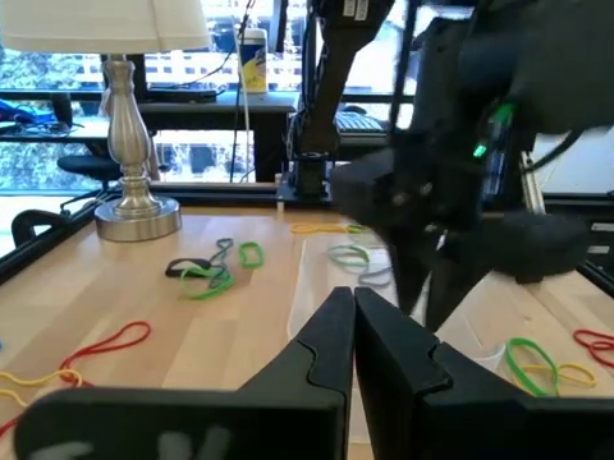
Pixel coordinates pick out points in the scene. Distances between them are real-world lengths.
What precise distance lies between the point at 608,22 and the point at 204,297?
1.339 ft

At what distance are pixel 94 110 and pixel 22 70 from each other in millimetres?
922

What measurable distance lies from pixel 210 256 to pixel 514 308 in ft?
1.242

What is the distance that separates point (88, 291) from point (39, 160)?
3.651 metres

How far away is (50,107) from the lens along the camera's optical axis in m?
2.345

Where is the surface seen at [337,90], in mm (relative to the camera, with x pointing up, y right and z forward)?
(205, 44, 609)

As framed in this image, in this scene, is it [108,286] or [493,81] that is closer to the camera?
[493,81]

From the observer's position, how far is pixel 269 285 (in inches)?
19.22

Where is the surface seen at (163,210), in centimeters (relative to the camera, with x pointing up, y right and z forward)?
(3.1, -22.5, 64.4)

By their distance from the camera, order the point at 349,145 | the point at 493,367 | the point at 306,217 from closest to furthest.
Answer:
the point at 493,367 < the point at 306,217 < the point at 349,145

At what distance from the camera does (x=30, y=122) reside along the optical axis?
2.275 meters

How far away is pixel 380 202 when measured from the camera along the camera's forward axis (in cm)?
24.1

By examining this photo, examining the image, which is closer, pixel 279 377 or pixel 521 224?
pixel 279 377

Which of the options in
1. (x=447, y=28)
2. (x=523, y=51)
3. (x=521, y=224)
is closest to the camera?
(x=523, y=51)

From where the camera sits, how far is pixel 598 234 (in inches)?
29.97

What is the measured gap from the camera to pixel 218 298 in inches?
18.12

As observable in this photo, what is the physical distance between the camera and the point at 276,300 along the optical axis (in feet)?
1.499

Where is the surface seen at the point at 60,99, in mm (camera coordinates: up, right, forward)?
(724, -1362, 2263)

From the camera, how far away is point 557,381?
34.2 centimetres

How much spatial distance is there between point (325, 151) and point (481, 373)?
0.667 meters

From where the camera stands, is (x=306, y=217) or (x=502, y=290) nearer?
(x=502, y=290)

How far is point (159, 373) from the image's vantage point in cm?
34.1

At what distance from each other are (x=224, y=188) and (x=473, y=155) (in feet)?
2.063
